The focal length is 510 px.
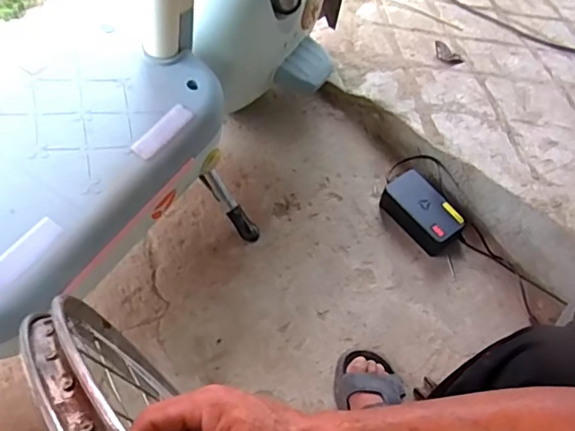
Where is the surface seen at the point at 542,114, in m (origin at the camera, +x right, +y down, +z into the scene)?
(0.546, -0.211, 1.066)

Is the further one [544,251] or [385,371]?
[544,251]

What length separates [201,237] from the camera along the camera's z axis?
3.232 feet

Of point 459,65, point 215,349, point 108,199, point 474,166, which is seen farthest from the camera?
point 459,65

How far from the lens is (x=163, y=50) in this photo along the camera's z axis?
779 mm

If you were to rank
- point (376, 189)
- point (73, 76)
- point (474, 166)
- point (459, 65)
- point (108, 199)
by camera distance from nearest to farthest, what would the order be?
point (108, 199)
point (73, 76)
point (474, 166)
point (376, 189)
point (459, 65)

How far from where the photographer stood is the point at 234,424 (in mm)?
324

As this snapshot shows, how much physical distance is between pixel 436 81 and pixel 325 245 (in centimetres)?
48.1

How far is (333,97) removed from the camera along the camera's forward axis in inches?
46.70

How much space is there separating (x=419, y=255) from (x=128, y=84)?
58.8 cm

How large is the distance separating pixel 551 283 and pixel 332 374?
47.5cm

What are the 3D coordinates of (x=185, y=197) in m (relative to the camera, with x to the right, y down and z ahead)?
(-0.194, -0.028, 1.034)

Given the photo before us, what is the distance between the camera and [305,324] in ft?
2.934

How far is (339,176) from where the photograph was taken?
108.0 centimetres

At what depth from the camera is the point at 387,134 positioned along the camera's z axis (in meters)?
1.123

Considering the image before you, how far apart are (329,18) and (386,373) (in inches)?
31.91

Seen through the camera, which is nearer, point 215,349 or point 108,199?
point 108,199

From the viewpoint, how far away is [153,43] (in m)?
0.809

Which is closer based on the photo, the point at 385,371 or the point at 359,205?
the point at 385,371

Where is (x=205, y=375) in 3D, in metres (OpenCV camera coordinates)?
(-0.135, 0.272, 0.840)

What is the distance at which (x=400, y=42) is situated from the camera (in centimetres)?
128.1

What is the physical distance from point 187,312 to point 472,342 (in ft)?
1.716

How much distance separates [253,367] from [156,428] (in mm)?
531
